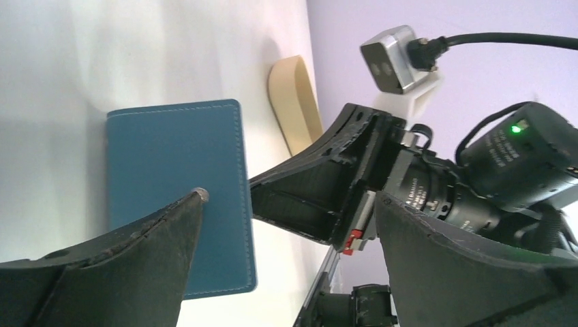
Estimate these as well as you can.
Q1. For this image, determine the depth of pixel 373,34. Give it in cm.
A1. 76.4cm

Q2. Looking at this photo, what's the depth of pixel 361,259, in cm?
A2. 85.1cm

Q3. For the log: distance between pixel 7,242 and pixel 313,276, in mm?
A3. 527mm

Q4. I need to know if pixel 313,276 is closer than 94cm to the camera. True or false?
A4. True

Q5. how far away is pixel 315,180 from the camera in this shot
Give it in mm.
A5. 209mm

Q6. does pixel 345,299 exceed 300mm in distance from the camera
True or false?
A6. True

